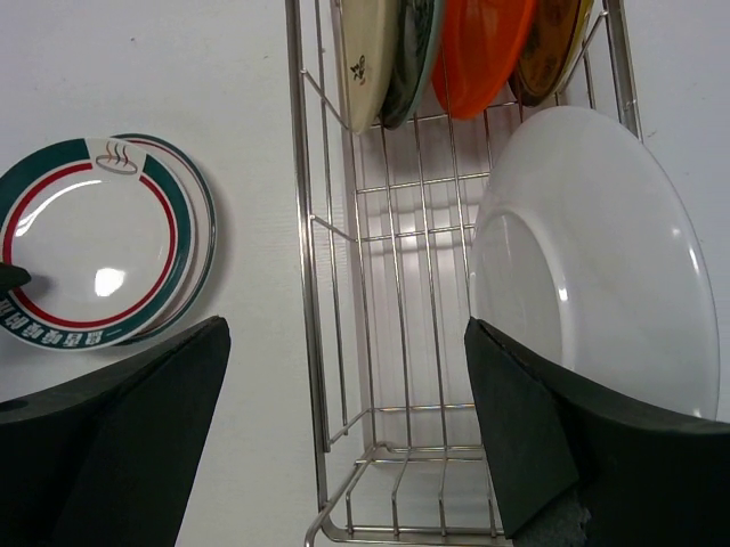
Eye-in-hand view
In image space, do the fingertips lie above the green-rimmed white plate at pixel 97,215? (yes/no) no
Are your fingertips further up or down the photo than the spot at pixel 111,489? up
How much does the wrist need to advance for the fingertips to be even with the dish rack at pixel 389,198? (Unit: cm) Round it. 20 centimetres
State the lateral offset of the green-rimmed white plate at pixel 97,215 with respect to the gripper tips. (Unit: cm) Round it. left: 25 centimetres
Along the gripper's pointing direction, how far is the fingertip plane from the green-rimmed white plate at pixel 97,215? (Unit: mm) 235 millimetres
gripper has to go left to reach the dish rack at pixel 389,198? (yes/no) no
